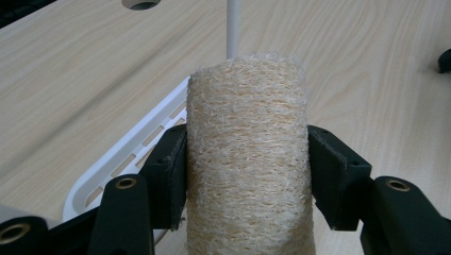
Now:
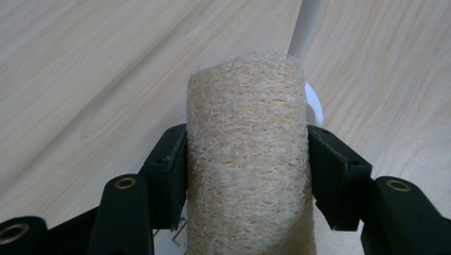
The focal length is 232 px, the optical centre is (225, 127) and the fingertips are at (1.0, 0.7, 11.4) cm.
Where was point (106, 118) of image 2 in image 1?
[109, 106]
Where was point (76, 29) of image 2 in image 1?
[87, 49]
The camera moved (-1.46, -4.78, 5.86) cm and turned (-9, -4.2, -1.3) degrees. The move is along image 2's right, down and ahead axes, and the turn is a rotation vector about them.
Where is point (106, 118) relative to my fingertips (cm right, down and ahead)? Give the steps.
Match in image 1: (109, 106)
Lens distortion: small
Without the rotation = (109, 106) rotated by (9, 4.2, 1.3) degrees = (128, 67)
Parallax in y = 67 − 118 = -51 px
Pixels from centre = 67 − 127 = -60 px
Depth = (focal length × move down − pixels from centre × move ahead) ÷ parallax = (232 × (-4.78) − (-60) × 5.86) ÷ (-51) = (-1108.96 − (-351.6)) ÷ (-51) = -757.36 ÷ (-51) = 14.9 cm
Right of the camera = (x − centre x) × depth ÷ focal length = (106 − 225) × 14.9 ÷ 232 = -7.6 cm
Down from the camera = (y − centre y) × depth ÷ focal length = (118 − 127) × 14.9 ÷ 232 = -0.6 cm
Offset = (right, down, depth) − fingertips = (-7.6, -0.6, 14.9) − (1.0, 0.7, 11.4) = (-8.6, -1.3, 3.5) cm
If I closed now, would that point be between the fingertips? no
